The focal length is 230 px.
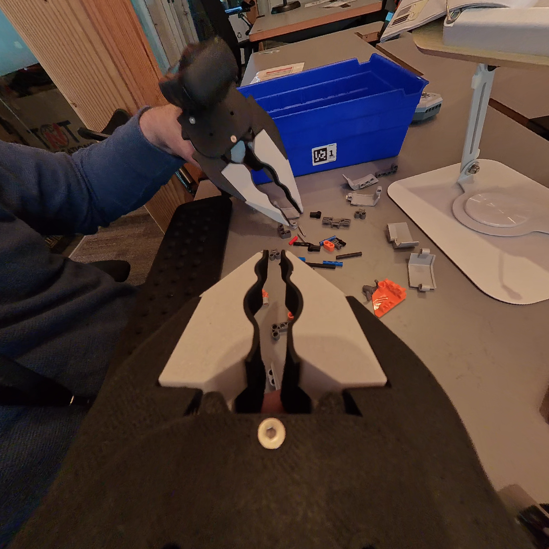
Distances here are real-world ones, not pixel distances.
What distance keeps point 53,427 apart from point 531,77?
95.9 cm

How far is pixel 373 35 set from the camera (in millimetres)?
1171

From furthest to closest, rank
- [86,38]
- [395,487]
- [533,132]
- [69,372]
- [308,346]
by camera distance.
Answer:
[86,38], [533,132], [69,372], [308,346], [395,487]

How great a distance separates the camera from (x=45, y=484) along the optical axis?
19.1 centimetres

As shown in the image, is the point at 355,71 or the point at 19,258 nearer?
the point at 19,258

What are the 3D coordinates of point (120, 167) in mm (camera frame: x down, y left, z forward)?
(-155, 225, 336)

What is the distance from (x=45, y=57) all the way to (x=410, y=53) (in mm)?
1031

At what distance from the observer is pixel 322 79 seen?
0.461 m

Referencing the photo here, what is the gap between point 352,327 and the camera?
81 mm

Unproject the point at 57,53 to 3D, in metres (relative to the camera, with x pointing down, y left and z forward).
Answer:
(-0.440, 0.432, 0.460)

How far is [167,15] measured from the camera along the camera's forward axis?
353.5 cm

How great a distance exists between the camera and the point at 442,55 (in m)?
0.227

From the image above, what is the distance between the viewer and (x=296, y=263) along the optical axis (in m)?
0.116

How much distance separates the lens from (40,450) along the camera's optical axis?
19.1 cm

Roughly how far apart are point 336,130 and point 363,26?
5.209 feet

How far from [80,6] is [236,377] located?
69.8 cm

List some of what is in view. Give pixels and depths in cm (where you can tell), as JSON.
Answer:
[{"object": "orange panel", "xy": [387, 298], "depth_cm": 24.2}, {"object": "blue bin", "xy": [341, 119], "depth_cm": 33.7}, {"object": "small grey connector", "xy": [274, 254]}, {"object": "black perforated mat", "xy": [184, 267], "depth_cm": 29.8}]

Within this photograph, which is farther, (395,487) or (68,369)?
(68,369)
